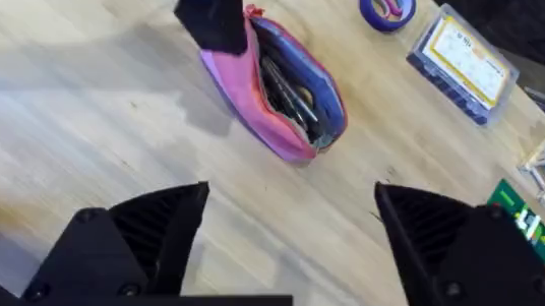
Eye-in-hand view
depth to the purple tape roll @ column 386, row 0:
0.648 m
true distance the bag @ column 274, row 81 to the purple tape roll @ column 386, row 0:
0.293 m
the bag @ column 274, row 81 camera distance:
0.516 m
point column 96, row 58 vs point column 389, row 59 nearer:
point column 96, row 58
point column 379, row 100 distance to camera:
0.607 m
range to point column 171, row 3:
0.534 m
